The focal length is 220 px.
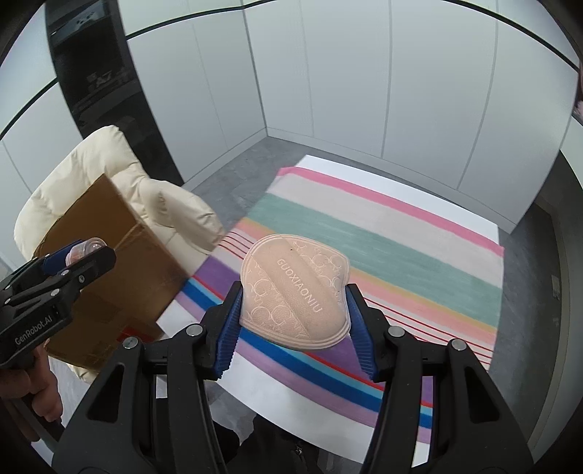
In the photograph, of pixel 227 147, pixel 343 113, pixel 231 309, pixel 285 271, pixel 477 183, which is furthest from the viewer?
pixel 227 147

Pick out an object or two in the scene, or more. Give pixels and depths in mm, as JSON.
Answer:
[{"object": "striped cloth", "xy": [382, 237], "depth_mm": 396}, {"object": "box", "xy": [116, 276], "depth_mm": 240}, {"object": "white table", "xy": [395, 185], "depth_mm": 479}, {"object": "beige powder puff", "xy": [295, 291], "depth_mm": 107}]

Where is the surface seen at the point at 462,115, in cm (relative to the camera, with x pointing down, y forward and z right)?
(-50.5, 67.5, 75.0)

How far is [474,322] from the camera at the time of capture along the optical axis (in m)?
0.262

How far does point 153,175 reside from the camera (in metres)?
1.040

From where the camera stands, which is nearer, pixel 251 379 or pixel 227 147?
pixel 251 379

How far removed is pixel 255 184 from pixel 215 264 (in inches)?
36.54

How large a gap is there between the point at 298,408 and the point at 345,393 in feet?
0.220

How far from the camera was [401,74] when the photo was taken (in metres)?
0.741

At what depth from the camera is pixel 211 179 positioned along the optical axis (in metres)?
1.349

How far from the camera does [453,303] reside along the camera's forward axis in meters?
0.292

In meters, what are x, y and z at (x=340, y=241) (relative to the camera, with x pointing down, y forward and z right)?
(0.022, 0.401, 0.087)

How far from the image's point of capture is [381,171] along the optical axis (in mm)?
1209

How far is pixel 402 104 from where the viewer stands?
850 millimetres

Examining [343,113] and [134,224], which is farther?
[343,113]

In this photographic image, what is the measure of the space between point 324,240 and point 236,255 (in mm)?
164

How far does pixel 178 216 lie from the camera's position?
45.0 centimetres

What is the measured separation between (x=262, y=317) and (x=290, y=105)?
145.0cm
